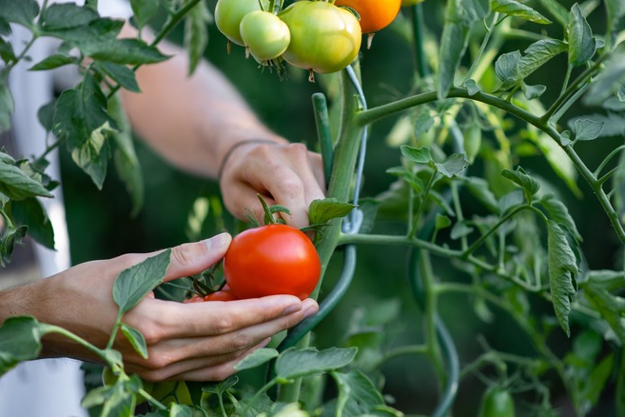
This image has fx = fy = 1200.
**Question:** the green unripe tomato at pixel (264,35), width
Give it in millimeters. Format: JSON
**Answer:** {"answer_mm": 37}

